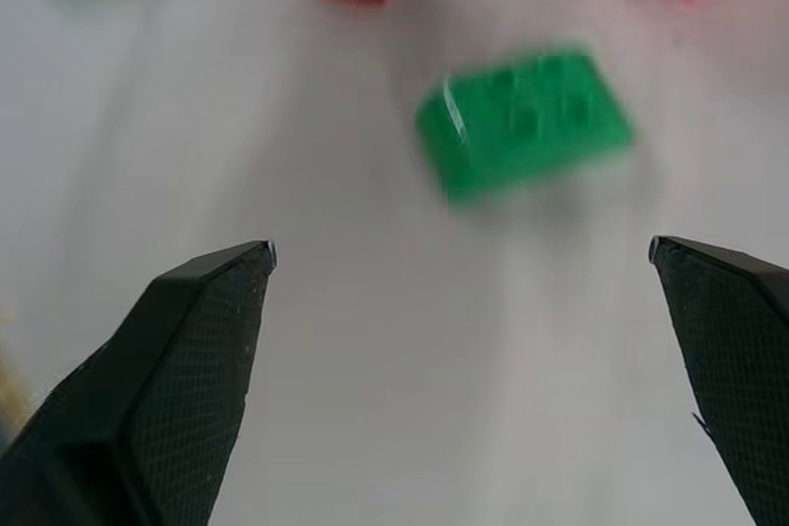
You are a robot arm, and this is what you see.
Q: Teleop here, how wide is the green brick located at (518, 121) so I can set the jaws, in mm? Just the number.
A: 35
